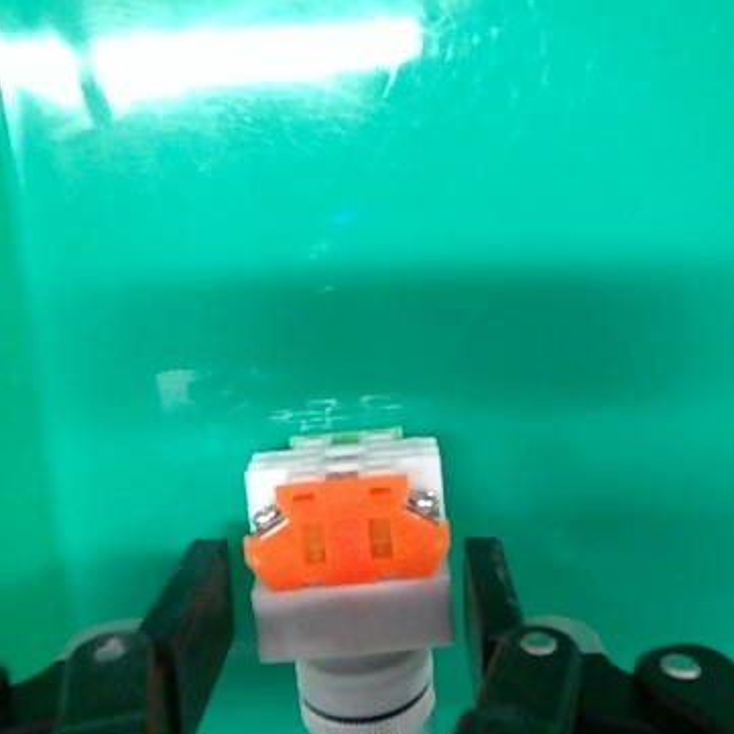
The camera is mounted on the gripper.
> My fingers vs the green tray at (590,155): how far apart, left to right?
0.050 m right
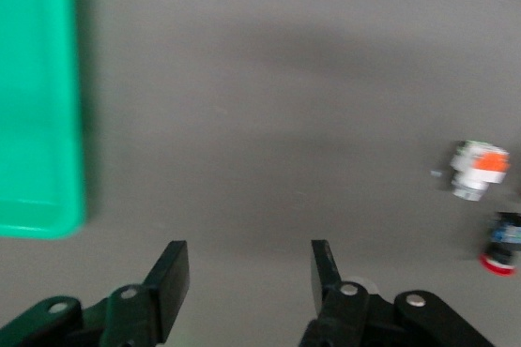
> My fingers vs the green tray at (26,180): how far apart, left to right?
0.242 m left
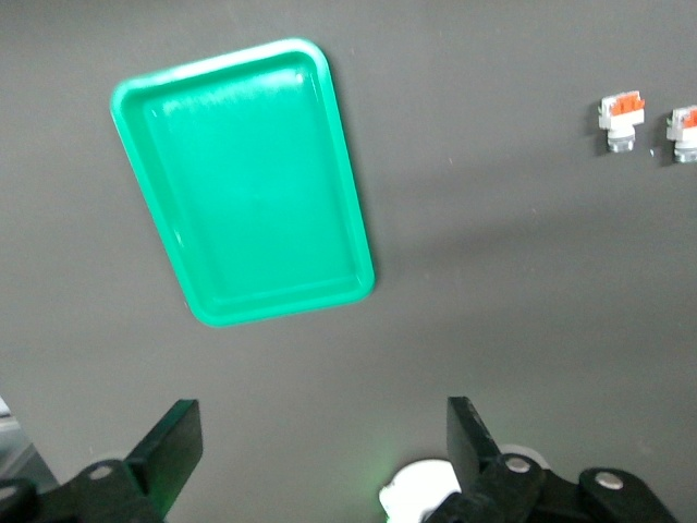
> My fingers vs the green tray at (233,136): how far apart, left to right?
0.139 m left
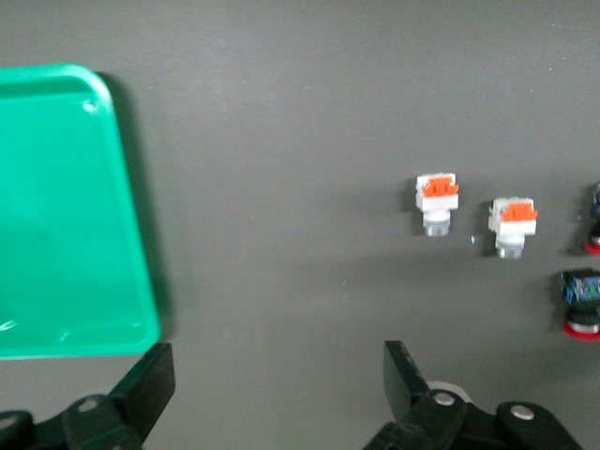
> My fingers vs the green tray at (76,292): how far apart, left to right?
0.276 m left
